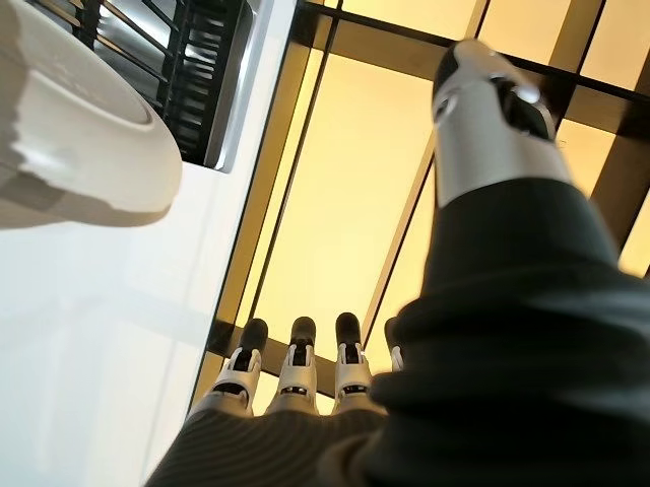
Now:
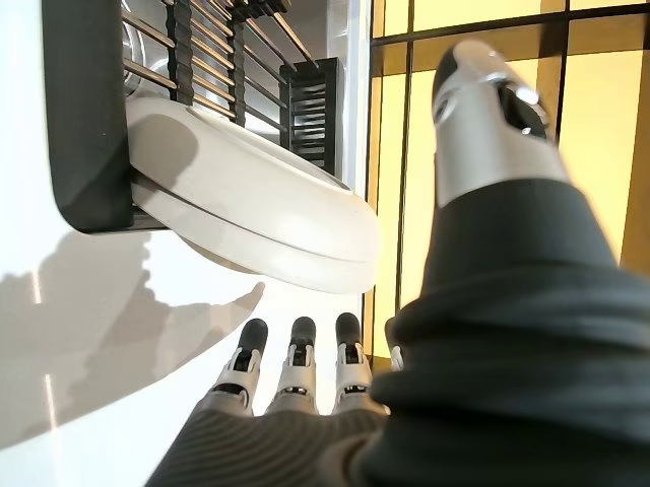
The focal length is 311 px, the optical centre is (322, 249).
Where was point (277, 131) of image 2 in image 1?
[162, 54]
